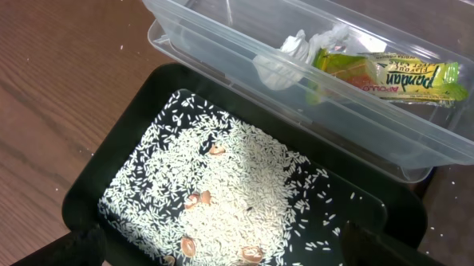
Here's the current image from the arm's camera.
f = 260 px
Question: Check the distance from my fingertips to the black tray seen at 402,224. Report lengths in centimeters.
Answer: 20.1 cm

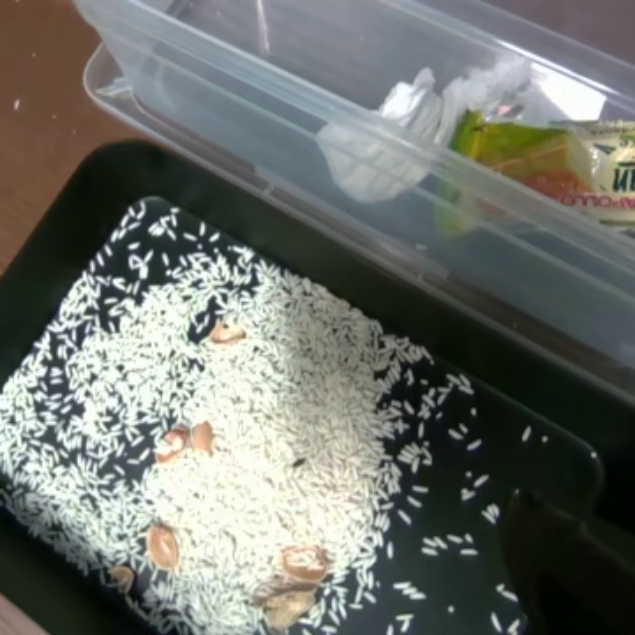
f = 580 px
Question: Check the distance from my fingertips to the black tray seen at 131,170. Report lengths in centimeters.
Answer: 21.2 cm

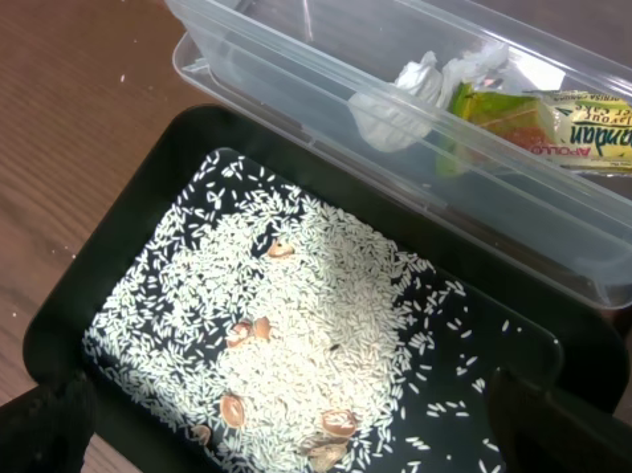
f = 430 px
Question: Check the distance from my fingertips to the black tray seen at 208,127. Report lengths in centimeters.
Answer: 20.9 cm

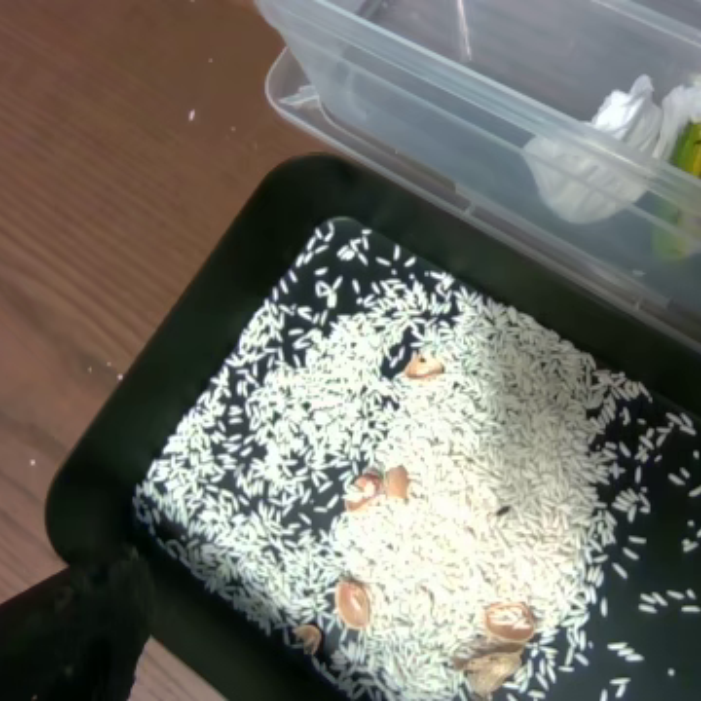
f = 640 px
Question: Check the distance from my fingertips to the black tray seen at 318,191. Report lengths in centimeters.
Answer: 21.2 cm

